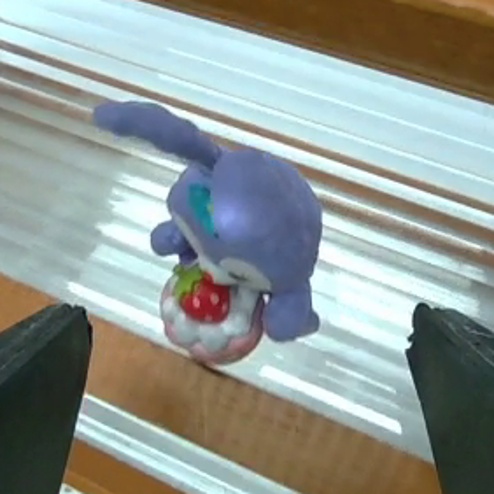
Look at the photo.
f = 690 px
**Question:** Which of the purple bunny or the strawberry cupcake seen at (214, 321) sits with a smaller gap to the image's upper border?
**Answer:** the purple bunny

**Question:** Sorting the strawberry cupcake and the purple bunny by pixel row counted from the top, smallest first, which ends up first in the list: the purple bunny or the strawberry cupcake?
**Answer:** the purple bunny

